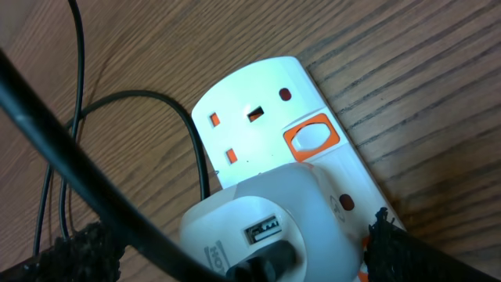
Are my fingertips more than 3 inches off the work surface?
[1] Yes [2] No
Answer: [2] No
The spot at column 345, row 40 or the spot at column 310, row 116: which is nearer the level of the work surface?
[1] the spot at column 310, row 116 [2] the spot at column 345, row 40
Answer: [2] the spot at column 345, row 40
